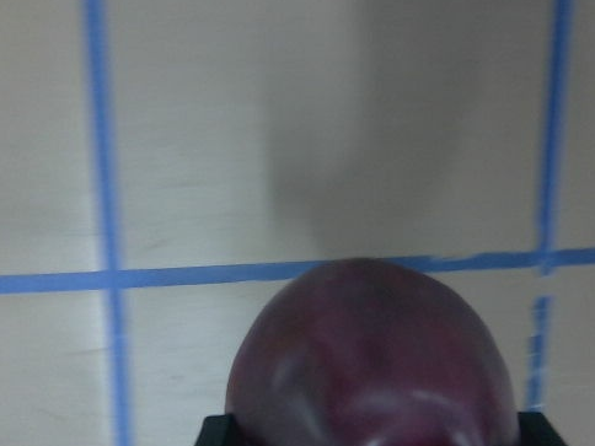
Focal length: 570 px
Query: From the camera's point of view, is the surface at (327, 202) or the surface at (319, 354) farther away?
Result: surface at (327, 202)
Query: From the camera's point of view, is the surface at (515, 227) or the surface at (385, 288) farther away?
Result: surface at (515, 227)
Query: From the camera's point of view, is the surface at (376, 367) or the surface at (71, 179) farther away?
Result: surface at (71, 179)
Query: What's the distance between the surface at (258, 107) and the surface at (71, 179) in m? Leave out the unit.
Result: 0.102
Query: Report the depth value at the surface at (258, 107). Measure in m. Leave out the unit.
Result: 0.295
